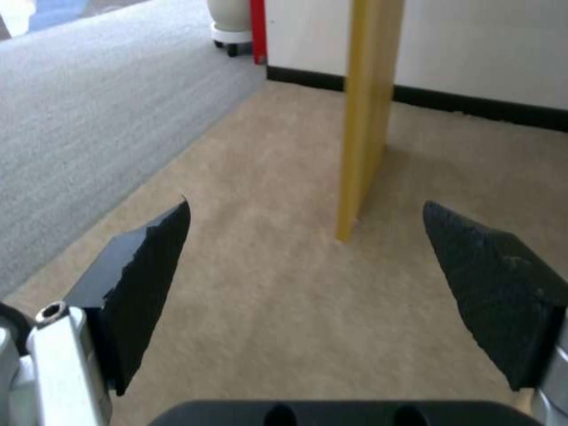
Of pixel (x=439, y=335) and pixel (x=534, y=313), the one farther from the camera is pixel (x=439, y=335).
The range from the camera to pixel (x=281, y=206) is 72.8 centimetres.
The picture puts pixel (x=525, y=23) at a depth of 82.1 centimetres.
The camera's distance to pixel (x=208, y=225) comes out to 69.5 centimetres.
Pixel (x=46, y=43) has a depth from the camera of 203.1 centimetres.
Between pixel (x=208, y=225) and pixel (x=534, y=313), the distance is 67.0 centimetres.
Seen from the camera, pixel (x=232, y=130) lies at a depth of 101.5 centimetres.
